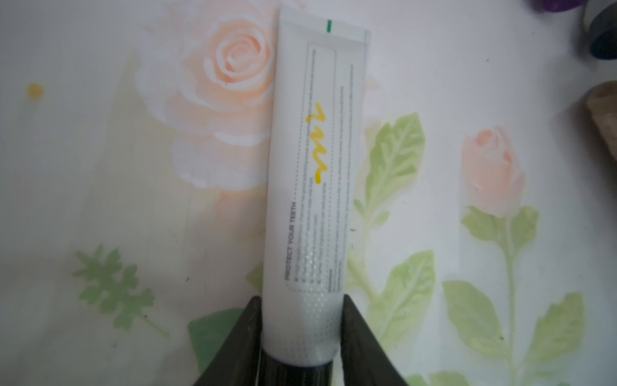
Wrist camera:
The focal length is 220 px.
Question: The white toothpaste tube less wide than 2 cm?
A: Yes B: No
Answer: B

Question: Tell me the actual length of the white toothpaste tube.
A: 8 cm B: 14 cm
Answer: B

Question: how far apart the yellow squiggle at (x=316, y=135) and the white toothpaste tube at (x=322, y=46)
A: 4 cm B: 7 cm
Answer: A

